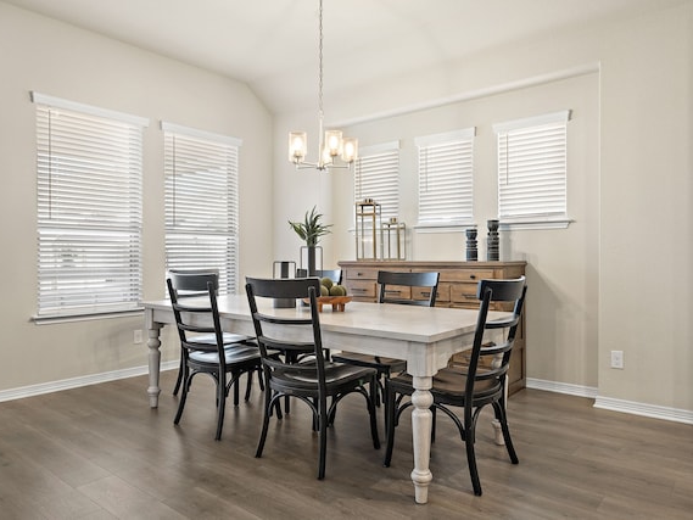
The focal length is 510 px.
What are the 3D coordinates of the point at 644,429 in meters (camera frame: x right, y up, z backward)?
(1.92, -1.09, -3.27)

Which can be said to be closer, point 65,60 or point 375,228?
point 65,60

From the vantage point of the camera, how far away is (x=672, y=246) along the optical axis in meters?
3.49

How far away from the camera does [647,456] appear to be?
2.81 meters

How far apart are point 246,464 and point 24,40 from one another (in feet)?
12.4

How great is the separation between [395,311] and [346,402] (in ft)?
3.67

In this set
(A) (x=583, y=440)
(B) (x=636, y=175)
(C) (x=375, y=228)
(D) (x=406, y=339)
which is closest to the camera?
(D) (x=406, y=339)

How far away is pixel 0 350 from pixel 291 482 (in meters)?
2.87

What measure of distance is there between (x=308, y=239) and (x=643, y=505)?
6.95ft

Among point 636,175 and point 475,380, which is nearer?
point 475,380

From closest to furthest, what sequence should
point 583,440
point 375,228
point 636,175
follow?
point 583,440, point 636,175, point 375,228

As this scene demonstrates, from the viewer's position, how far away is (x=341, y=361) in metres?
3.18

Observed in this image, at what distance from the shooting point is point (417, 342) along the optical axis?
226 centimetres

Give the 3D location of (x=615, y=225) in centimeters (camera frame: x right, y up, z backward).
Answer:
(197, 25, -371)

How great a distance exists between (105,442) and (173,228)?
8.40 feet

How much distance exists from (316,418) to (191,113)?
12.0 feet

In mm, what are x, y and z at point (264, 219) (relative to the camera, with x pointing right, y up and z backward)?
(-976, 481, -6127)

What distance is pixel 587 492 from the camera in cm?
237

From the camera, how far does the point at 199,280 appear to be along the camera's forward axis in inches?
134

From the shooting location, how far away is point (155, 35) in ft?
15.3

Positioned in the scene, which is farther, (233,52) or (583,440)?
(233,52)

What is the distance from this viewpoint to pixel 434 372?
2.26 meters

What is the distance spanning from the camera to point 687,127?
342 cm
